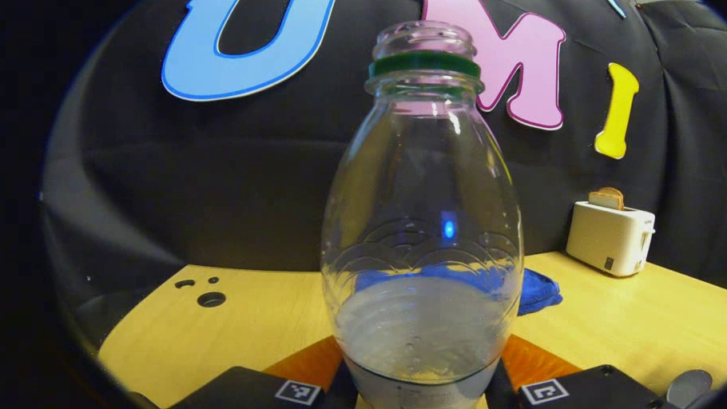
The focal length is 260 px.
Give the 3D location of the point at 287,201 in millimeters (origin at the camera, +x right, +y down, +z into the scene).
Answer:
(-125, -5, 403)

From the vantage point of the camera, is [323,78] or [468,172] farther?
[323,78]

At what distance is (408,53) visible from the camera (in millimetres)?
62

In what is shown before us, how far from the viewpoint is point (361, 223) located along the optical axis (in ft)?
0.23

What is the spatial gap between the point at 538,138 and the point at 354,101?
0.36 metres

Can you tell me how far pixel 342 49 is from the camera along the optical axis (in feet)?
1.10

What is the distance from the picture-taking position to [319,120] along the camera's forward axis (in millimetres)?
369

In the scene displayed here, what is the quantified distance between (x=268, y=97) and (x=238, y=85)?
63 millimetres

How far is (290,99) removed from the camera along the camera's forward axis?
35.5 centimetres

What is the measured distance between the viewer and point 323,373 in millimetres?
80

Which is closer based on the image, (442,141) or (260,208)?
(442,141)

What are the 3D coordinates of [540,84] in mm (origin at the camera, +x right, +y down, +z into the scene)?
(336, -282, 365)

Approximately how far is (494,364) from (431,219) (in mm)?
71

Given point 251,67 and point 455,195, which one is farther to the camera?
point 251,67

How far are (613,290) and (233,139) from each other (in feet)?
2.38

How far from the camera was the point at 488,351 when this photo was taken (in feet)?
0.22

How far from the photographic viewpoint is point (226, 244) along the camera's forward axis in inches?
16.47

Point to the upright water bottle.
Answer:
[423, 237]
